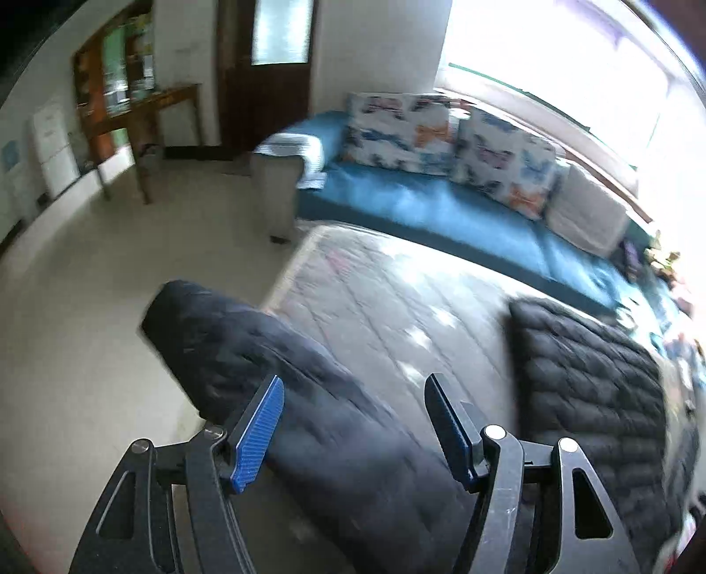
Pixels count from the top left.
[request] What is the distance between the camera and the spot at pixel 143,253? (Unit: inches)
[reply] 46.5
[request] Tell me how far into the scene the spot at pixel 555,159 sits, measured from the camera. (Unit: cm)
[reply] 102.3
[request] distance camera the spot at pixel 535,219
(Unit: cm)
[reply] 122.3
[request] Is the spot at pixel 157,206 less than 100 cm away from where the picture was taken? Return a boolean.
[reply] false
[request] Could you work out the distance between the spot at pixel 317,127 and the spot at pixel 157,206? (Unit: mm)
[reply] 1233
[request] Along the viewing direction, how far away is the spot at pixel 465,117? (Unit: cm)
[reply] 109.2
